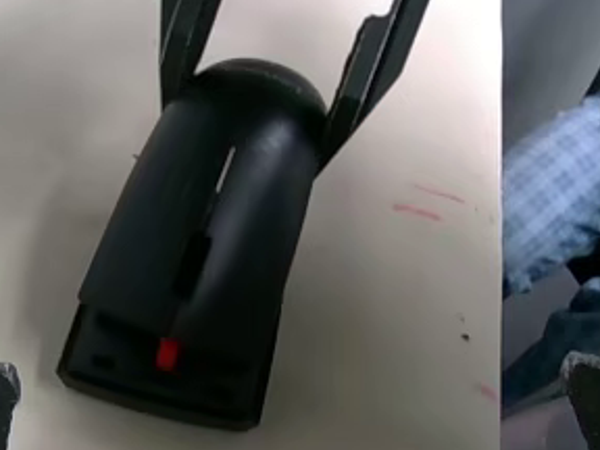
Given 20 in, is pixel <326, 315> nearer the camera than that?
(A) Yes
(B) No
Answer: A
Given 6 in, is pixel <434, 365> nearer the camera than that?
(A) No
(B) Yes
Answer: A
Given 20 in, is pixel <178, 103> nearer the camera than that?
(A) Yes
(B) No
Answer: A
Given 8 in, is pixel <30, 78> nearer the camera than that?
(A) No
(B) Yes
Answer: A
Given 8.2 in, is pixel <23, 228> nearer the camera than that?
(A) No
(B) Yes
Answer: A
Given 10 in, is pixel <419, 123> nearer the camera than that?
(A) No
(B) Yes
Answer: A
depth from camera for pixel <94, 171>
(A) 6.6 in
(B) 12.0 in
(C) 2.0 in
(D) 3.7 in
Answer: B
